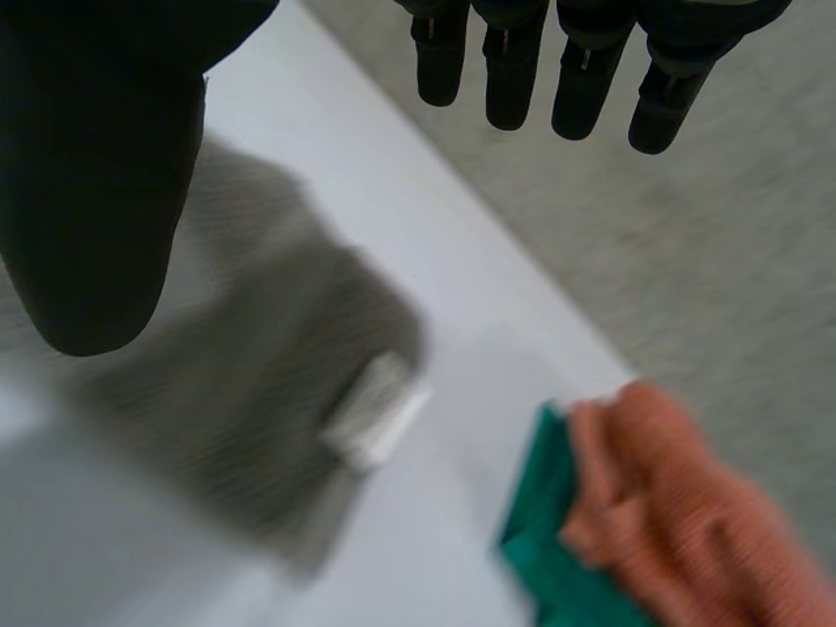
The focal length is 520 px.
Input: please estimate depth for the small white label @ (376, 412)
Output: 30.0 cm.
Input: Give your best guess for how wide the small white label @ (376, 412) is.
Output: 4.1 cm.
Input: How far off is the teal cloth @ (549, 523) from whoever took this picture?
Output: 28.5 cm.
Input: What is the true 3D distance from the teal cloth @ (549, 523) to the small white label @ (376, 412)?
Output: 11.5 cm.
